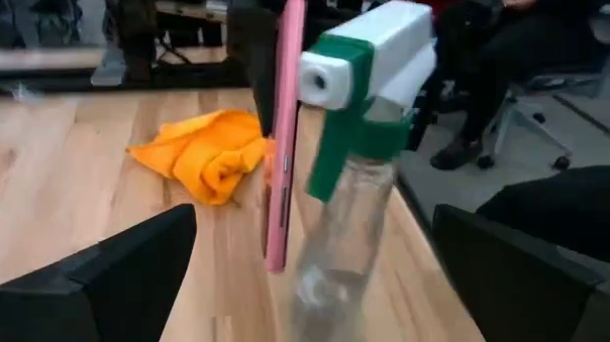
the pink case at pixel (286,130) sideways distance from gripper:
left: 1.2 cm
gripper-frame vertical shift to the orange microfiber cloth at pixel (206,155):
down: 7.1 cm
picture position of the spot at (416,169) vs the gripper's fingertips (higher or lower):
higher
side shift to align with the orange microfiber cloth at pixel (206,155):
left: 11.2 cm
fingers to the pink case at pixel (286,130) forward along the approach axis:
6.6 cm
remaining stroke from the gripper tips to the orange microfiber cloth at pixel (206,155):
27.8 cm
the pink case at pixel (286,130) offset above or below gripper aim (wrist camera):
up: 1.4 cm
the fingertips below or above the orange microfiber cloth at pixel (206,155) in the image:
below
